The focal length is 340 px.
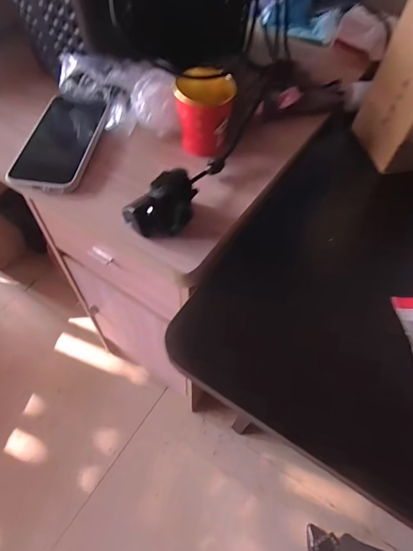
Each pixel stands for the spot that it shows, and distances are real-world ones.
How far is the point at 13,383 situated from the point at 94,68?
0.895 m

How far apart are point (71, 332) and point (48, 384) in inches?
6.73

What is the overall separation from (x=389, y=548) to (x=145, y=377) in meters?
0.732

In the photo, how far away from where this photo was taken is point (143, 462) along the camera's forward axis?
897 mm

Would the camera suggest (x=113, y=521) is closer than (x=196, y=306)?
No

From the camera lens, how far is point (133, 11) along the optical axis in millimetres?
397

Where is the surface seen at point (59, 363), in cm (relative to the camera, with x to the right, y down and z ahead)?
(-44.4, 26.6, 103.9)

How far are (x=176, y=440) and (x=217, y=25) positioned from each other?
92.8 cm

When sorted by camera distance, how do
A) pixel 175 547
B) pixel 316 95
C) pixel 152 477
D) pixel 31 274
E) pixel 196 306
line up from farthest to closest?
pixel 31 274, pixel 152 477, pixel 175 547, pixel 316 95, pixel 196 306

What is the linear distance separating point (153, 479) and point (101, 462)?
0.476ft

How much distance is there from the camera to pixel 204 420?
0.962 meters

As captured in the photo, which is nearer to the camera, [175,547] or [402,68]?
[402,68]

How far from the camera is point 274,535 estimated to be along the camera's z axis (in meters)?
0.857

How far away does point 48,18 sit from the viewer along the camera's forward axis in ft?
1.353

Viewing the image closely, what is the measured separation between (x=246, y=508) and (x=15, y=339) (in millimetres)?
792

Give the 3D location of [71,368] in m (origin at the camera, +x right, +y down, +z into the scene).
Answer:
(-0.407, 0.280, 1.033)

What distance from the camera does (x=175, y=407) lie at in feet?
3.172

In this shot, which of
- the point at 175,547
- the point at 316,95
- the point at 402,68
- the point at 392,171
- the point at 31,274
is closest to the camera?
the point at 402,68

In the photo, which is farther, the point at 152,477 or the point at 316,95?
the point at 152,477

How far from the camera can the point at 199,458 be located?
0.915m

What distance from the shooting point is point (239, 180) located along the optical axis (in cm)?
39.9

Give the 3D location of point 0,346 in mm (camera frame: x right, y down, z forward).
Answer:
(-599, 205, 996)

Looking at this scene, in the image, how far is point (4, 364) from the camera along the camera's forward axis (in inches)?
38.39
